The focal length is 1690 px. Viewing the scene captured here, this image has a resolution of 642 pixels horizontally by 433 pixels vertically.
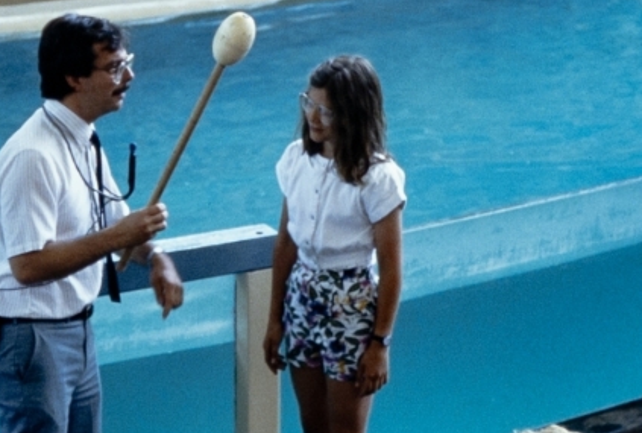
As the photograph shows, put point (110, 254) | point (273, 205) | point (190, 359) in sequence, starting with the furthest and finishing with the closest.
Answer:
point (273, 205) > point (190, 359) > point (110, 254)

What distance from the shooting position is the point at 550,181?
7.33 m

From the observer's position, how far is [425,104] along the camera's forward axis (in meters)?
8.13

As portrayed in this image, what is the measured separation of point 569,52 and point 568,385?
437 centimetres

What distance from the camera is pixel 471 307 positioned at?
14.4 ft

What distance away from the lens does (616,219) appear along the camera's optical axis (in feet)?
14.9

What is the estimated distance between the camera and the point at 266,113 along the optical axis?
26.1 ft

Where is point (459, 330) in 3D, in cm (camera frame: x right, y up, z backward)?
(35, -29, -437)

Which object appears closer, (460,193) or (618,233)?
(618,233)

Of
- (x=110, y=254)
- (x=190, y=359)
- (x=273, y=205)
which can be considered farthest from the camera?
(x=273, y=205)

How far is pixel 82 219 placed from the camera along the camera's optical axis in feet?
10.8

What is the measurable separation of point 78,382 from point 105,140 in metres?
4.22

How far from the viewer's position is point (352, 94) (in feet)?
11.3

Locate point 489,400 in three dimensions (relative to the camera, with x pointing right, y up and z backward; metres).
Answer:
(0.44, -0.48, -4.53)

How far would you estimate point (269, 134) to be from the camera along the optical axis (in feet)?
25.2

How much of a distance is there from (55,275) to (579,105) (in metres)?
5.32

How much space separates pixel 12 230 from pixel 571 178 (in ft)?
14.8

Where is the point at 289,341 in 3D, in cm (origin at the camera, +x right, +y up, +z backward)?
(-7, -27, -373)

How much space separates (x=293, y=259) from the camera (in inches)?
147

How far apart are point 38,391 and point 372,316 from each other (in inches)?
29.2

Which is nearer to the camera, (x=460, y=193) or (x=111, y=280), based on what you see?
(x=111, y=280)

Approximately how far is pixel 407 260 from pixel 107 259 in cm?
94

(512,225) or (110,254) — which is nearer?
(110,254)
